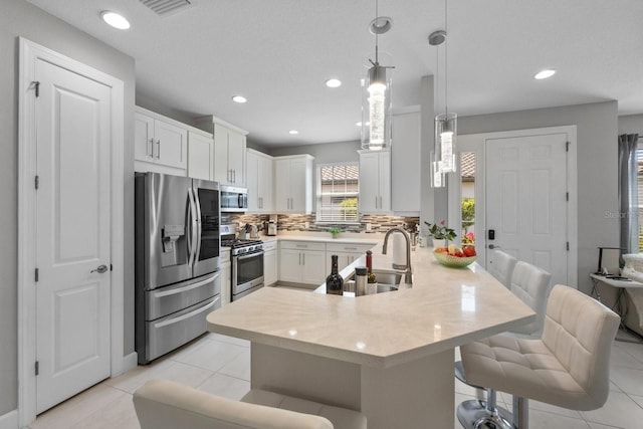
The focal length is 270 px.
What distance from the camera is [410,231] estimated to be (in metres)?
4.67

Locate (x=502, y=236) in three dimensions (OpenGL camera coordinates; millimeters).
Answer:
(2405, -293, -3643)

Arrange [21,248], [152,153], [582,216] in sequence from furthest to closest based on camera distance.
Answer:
[582,216] > [152,153] > [21,248]

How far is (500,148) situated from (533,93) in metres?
0.74

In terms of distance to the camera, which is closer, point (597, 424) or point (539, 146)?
point (597, 424)

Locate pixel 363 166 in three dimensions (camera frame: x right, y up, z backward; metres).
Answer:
(0.72, 0.83, -4.73)

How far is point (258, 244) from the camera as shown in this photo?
4.34 meters

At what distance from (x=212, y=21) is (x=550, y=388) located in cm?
281

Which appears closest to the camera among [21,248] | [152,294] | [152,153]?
[21,248]

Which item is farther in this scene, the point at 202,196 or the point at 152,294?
the point at 202,196

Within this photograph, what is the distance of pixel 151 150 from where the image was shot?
9.34 ft

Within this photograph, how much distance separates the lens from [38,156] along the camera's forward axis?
179 cm

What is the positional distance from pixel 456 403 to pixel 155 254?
105 inches

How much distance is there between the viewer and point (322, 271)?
15.4ft

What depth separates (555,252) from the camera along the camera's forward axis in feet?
11.3

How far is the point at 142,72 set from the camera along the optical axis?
2.63m

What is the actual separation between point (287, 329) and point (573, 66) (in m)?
3.35

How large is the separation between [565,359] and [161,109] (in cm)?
424

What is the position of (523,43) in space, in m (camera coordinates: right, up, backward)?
(1.59, 1.34, -2.15)

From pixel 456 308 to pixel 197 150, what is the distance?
11.0 ft

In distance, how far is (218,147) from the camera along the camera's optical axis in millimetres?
3822

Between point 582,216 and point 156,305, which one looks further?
point 582,216

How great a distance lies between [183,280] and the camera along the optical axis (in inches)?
107
